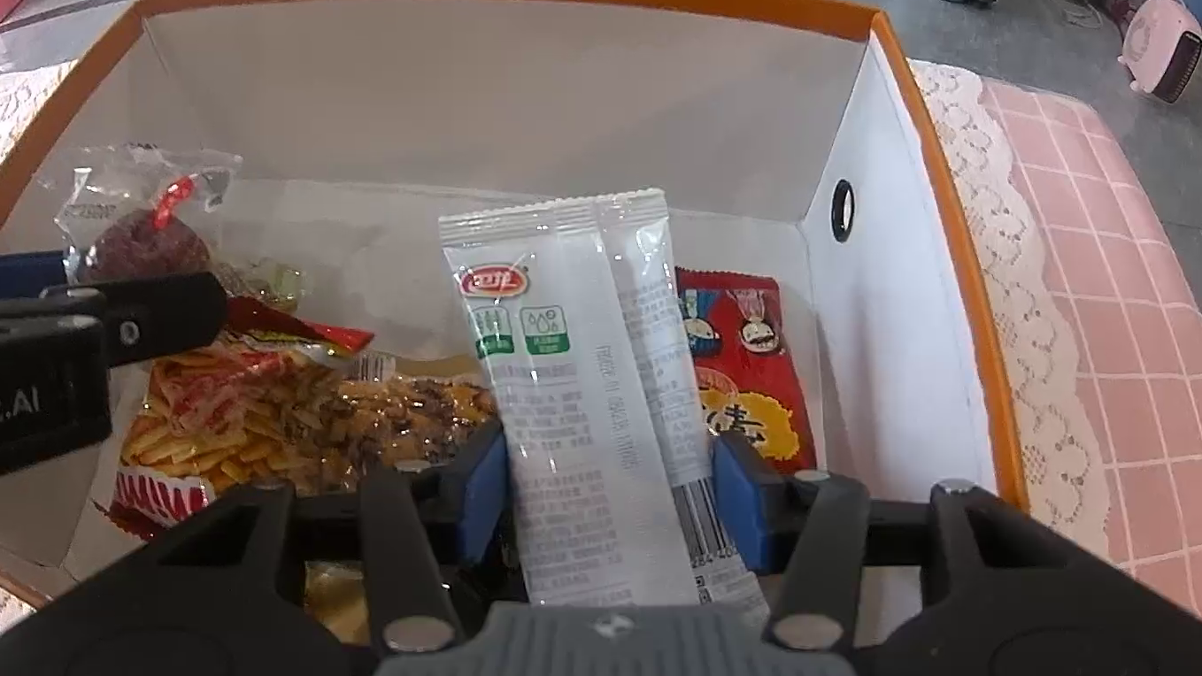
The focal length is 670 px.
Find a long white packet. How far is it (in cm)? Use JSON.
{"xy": [597, 526], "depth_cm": 13.0}
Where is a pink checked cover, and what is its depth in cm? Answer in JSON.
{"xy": [1144, 398], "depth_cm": 24.4}
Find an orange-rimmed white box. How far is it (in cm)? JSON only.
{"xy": [381, 103], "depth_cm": 24.2}
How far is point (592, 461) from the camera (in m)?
0.134
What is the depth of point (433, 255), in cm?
26.8
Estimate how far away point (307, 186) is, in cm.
28.5
